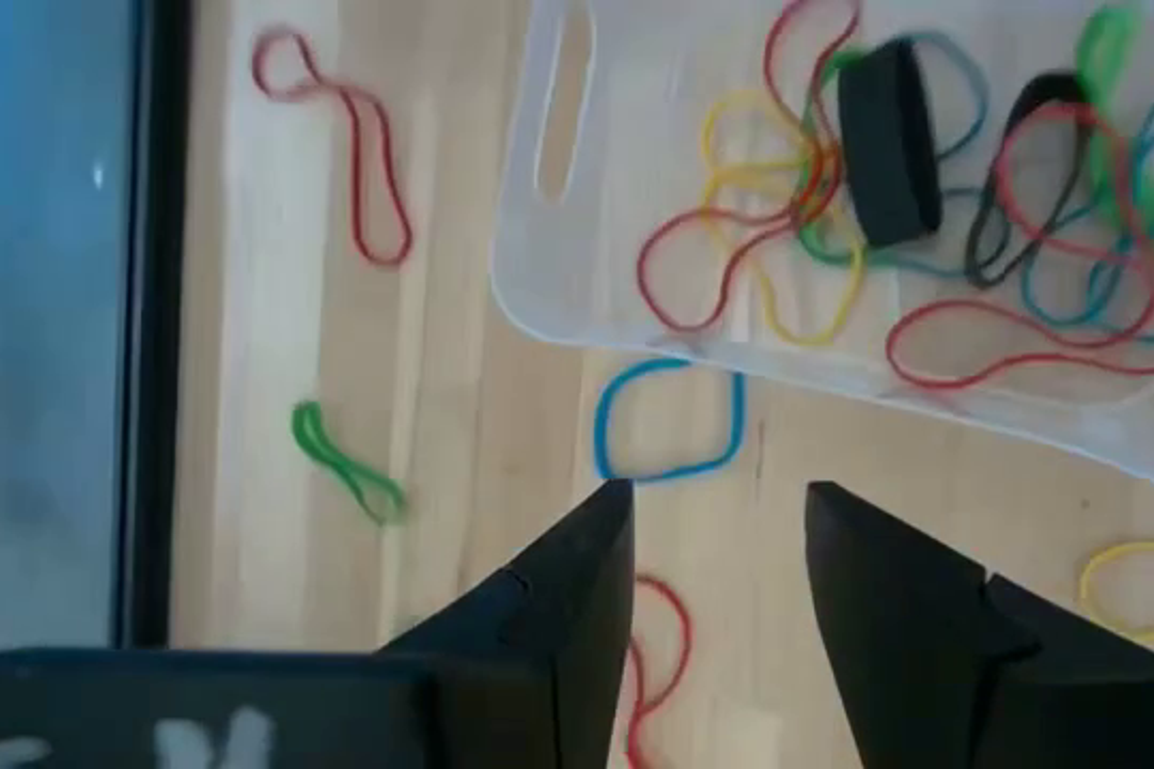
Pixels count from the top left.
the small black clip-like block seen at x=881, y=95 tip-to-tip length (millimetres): 56
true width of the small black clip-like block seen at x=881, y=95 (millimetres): 25
